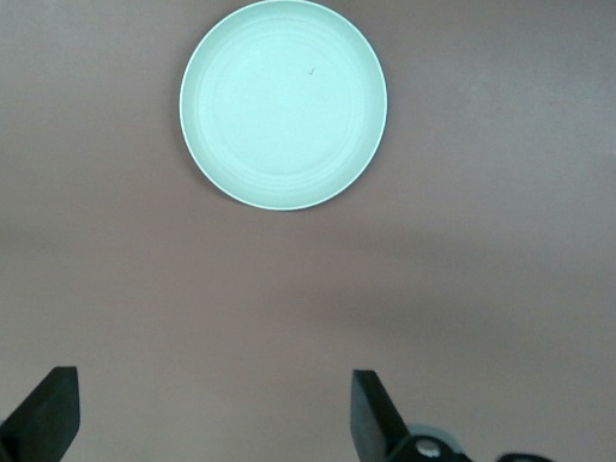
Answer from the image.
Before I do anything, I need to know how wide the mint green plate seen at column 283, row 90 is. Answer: 0.226 metres.
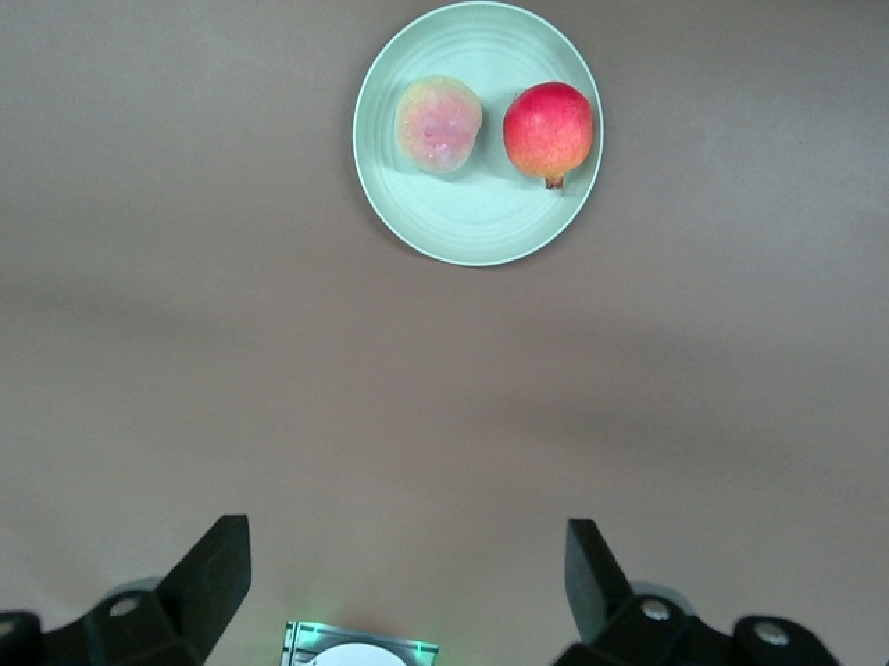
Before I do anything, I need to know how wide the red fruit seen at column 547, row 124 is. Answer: 0.076 metres.
